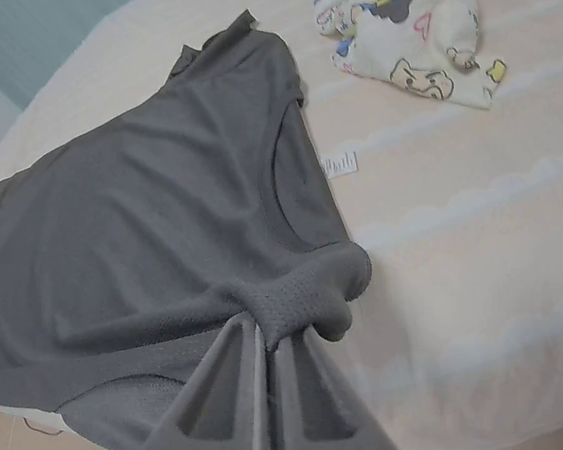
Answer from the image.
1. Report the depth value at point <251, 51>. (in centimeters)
About 34.3 cm.
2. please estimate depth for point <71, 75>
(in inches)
About 30.2 in.
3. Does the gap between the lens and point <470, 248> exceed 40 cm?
No.
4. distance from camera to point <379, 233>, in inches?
About 7.8 in.
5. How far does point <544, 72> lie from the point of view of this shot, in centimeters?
About 19.0 cm.
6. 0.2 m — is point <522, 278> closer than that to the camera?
Yes.
